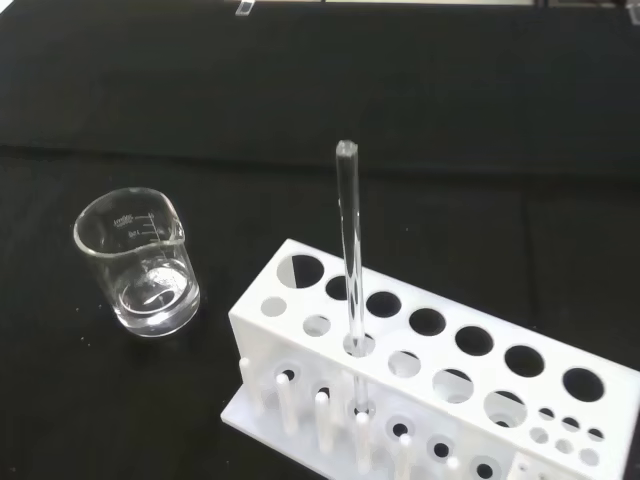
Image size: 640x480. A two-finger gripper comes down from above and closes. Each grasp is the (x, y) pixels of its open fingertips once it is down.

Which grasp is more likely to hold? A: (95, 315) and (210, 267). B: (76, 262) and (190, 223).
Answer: B

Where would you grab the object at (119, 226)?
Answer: [[73, 272], [195, 225]]

